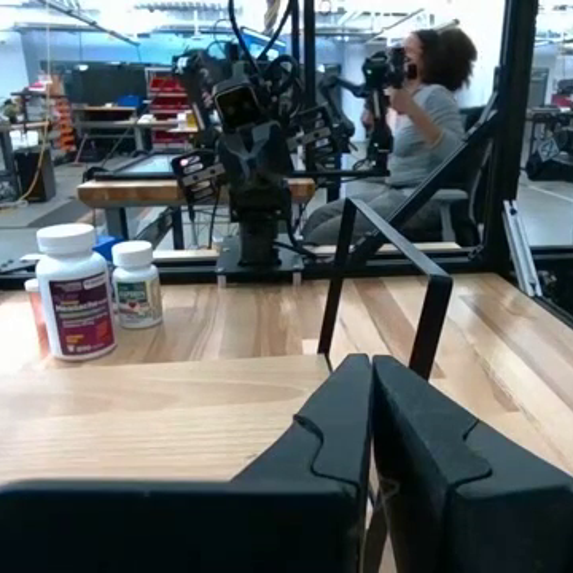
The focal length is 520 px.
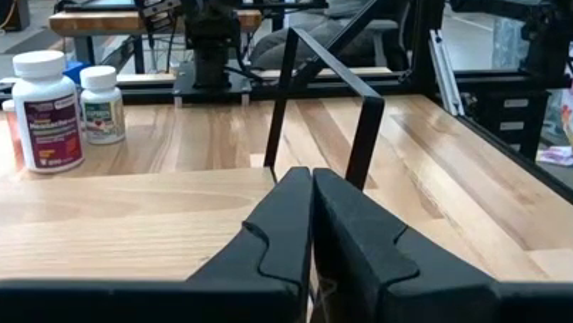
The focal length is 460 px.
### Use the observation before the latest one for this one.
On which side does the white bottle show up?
left

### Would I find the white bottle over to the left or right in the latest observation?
left

